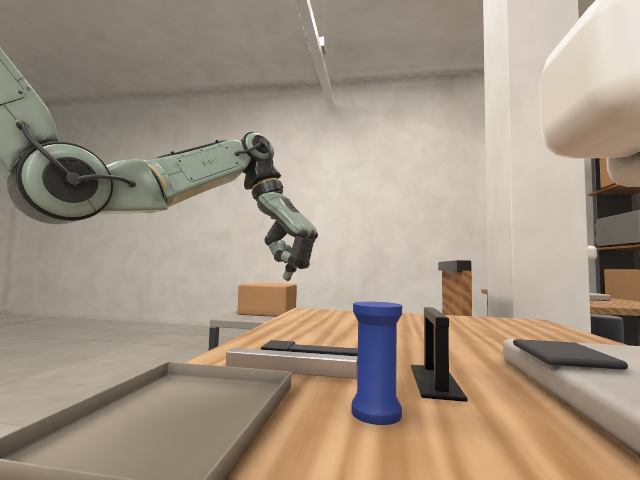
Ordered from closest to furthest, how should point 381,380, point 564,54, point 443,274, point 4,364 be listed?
1. point 381,380
2. point 564,54
3. point 443,274
4. point 4,364

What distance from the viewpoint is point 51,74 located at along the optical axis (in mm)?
4805

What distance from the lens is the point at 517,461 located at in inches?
12.01

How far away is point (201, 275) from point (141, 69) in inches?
118.96

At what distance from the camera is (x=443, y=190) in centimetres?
445.4

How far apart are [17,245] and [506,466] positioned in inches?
291.36

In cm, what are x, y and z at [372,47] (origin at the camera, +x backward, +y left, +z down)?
(-404.4, -64.2, -235.5)

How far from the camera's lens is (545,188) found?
1.46 meters

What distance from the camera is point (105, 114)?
5.45 metres

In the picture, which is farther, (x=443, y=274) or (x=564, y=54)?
(x=443, y=274)

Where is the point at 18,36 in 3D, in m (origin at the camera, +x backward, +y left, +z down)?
(-4.001, 3.649, -2.463)

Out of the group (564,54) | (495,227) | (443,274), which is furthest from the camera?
(443,274)

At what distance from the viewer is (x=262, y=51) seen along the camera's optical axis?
4171 mm

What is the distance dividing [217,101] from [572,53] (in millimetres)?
5390

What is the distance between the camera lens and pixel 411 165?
179.23 inches

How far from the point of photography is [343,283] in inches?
180.17

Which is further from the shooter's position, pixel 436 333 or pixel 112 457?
pixel 436 333

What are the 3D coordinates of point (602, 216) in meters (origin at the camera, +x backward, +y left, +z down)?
(-3.811, -3.257, -0.271)

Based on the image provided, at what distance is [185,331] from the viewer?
4.44 m

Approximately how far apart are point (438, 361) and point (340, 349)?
0.19 metres

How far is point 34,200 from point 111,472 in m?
0.32

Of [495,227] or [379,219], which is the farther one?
[379,219]

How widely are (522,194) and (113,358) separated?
3559 mm
